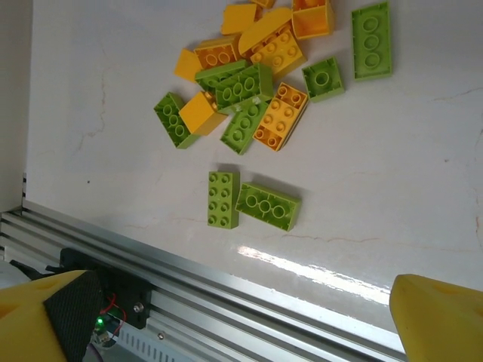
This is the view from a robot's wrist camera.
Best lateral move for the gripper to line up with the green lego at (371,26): right.
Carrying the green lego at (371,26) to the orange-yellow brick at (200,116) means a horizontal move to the left in the frame.
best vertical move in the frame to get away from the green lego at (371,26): down
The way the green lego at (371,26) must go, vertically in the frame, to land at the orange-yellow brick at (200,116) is down.
